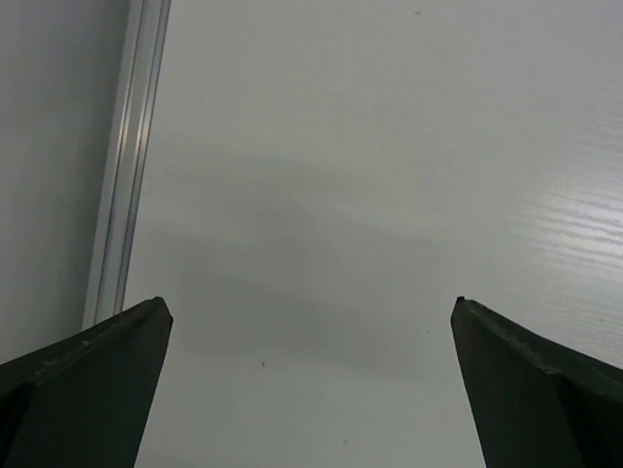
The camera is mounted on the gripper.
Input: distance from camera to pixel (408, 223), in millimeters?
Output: The camera sees pixel (408, 223) at a depth of 275 millimeters.
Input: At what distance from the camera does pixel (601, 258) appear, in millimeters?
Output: The z-distance from the camera to pixel (601, 258) is 245 millimeters.
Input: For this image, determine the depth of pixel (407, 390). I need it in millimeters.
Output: Seen from the camera, pixel (407, 390) lies at a depth of 277 millimeters.
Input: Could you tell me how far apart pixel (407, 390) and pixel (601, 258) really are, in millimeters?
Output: The Euclidean distance from pixel (407, 390) to pixel (601, 258) measures 129 millimeters.
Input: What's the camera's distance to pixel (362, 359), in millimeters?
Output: Relative to the camera, pixel (362, 359) sits at a depth of 284 millimeters.
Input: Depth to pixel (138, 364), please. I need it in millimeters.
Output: The distance from the camera to pixel (138, 364) is 129 millimeters.
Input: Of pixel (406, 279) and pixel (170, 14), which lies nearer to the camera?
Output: Between pixel (170, 14) and pixel (406, 279), the nearer to the camera turns out to be pixel (406, 279).
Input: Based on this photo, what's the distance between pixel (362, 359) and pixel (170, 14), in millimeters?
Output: The vector from pixel (362, 359) to pixel (170, 14) has a length of 252 millimeters.
